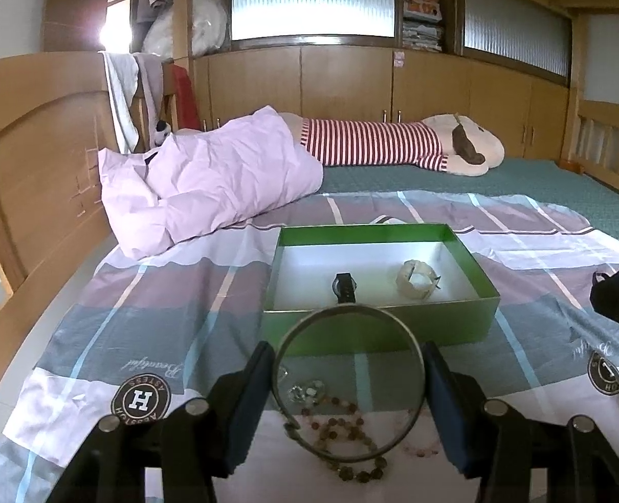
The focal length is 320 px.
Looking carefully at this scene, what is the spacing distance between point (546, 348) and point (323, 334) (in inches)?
11.77

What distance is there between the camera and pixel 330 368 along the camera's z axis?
337mm

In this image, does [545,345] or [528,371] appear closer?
[528,371]

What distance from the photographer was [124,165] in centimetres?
60.5

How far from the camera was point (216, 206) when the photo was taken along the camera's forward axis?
2.069 ft

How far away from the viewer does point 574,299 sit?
385 millimetres

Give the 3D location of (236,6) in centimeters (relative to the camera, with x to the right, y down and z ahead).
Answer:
(-34.8, -105.2, 102.4)

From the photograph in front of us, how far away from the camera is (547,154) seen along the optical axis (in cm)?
129.0

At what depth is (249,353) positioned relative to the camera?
0.360 meters

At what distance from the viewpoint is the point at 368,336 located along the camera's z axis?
339 mm

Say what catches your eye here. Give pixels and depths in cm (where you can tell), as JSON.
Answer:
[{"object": "black watch", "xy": [345, 287], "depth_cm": 42.0}, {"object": "green box", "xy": [379, 326]}, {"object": "pale bracelet", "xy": [417, 276]}, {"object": "pink quilt", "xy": [206, 181], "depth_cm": 64.5}, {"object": "silver bangle", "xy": [294, 335]}, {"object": "striped plush toy", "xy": [396, 143], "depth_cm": 104.8}]

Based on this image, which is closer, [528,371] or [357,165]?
[528,371]

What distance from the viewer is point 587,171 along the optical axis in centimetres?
111.7

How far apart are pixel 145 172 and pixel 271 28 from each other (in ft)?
2.984

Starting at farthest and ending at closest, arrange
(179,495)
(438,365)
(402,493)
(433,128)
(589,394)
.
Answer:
1. (433,128)
2. (589,394)
3. (402,493)
4. (438,365)
5. (179,495)

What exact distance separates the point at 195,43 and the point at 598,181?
196.7cm

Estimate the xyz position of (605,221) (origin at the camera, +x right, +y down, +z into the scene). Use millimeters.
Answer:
(926, -112, 660)

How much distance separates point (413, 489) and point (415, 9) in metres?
1.781
